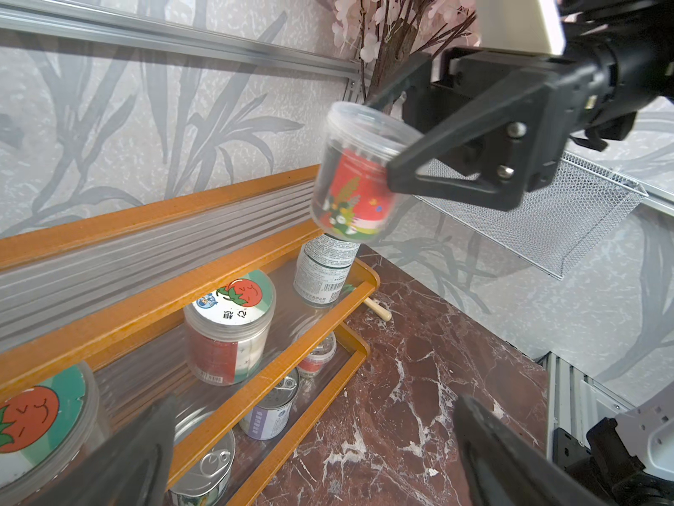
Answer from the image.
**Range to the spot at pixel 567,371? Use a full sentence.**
The depth of the spot at pixel 567,371 is 71.3 centimetres.

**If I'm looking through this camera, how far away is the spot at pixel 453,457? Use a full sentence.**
Seen from the camera, the spot at pixel 453,457 lies at a depth of 47.0 centimetres.

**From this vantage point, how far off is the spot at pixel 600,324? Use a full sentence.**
From the lens, the spot at pixel 600,324 is about 67.6 centimetres away.

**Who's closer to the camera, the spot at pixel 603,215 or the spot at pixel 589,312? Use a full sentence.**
Depth-wise, of the spot at pixel 603,215 and the spot at pixel 589,312, the nearer is the spot at pixel 603,215.

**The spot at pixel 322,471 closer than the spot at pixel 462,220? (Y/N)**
Y.

